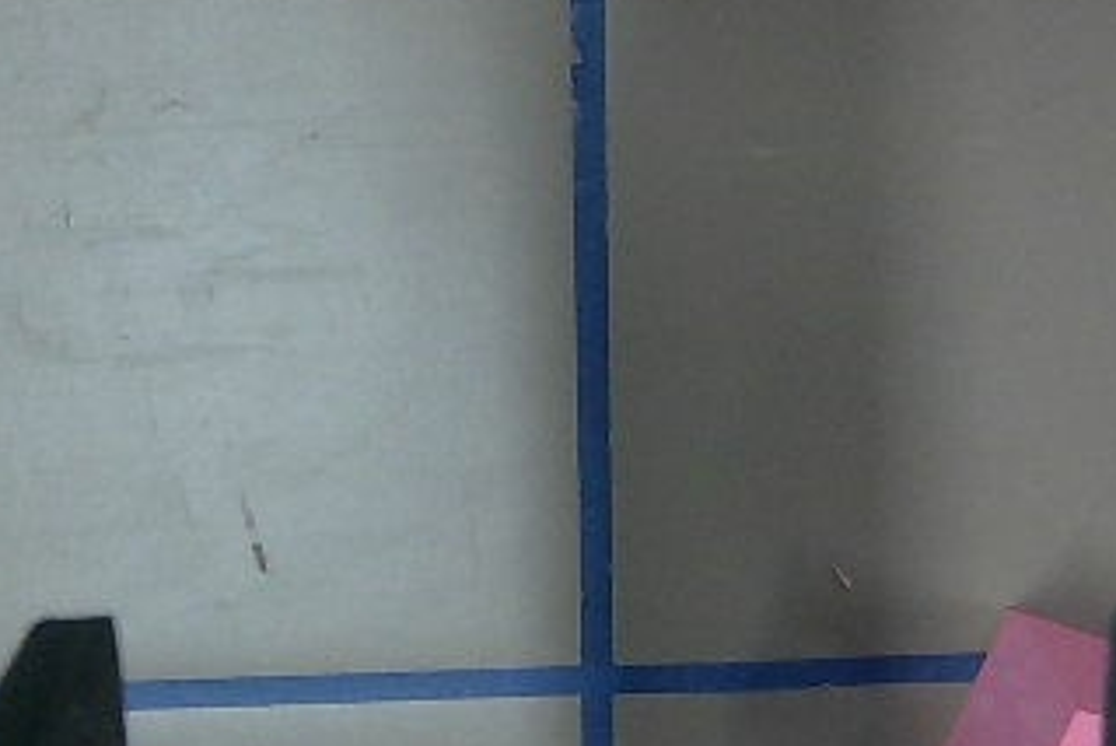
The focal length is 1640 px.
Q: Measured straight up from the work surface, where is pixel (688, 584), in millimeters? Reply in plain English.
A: Pixel (688, 584) is 0 millimetres above the work surface.
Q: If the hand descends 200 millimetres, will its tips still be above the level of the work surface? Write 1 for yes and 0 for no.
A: 1
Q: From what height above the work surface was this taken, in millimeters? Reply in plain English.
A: The lens's height over the work surface is 457 millimetres.
